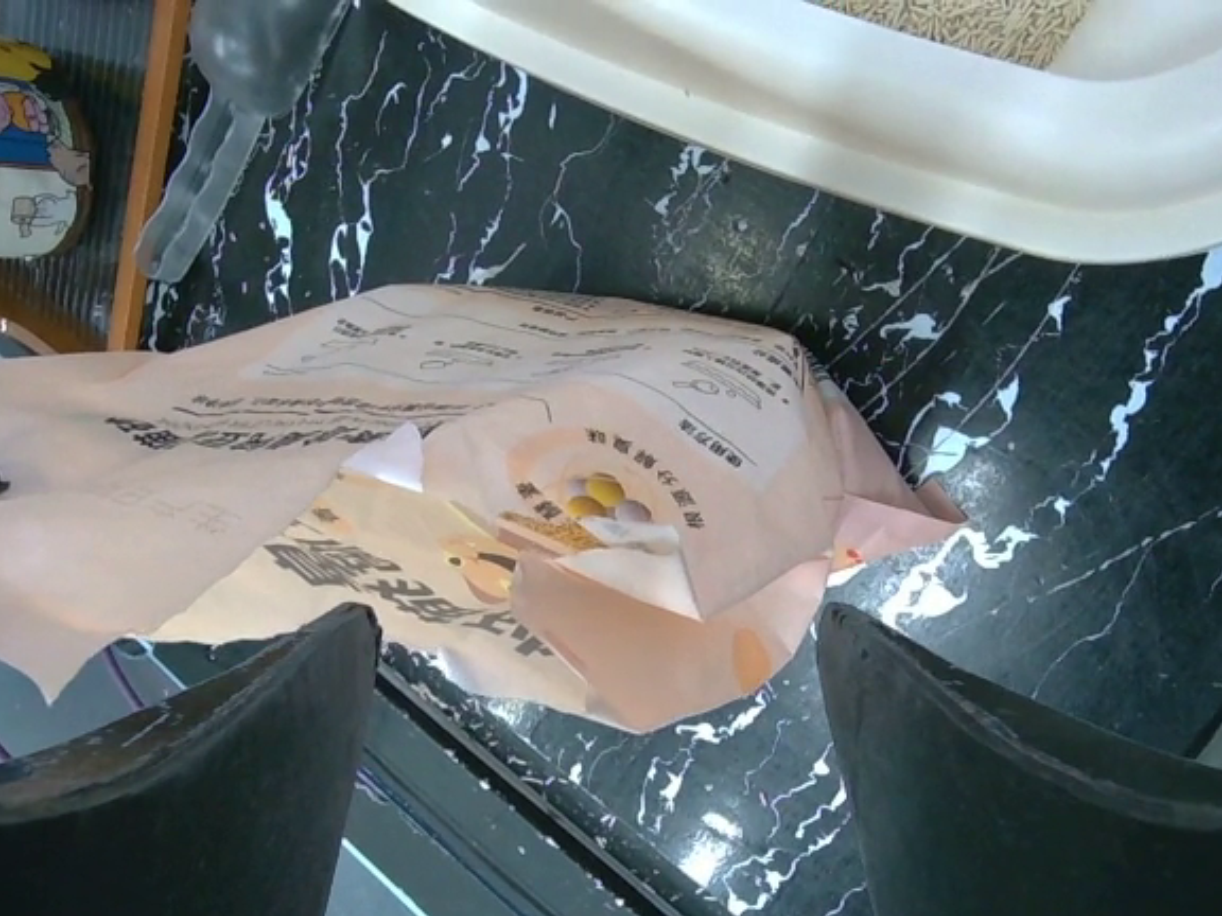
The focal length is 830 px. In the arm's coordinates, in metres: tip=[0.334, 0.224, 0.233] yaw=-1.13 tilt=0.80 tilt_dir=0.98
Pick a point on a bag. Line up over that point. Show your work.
Bag: at (586, 499)
Spot straight below the gripper: (700, 565)
Gap right in the image ≈ -0.024 m
Gap up in the image ≈ 0.015 m
Image right, in the arm's axes = (cos(yaw), sin(yaw)) = (cos(-1.13), sin(-1.13)) = (0.427, -0.904)
Image up, in the arm's axes = (-sin(yaw), cos(yaw)) = (0.904, 0.427)
Move = gap right × image right + gap up × image up = -0.024 × (0.427, -0.904) + 0.015 × (0.904, 0.427) = (0.003, 0.028) m
Target = tip + move = (0.334, 0.224) + (0.003, 0.028) = (0.337, 0.252) m
Distance to move = √(0.003² + 0.028²) = 0.028 m
Lined up to begin with (within 0.02 m)? 0.028 ≥ 0.02, so no
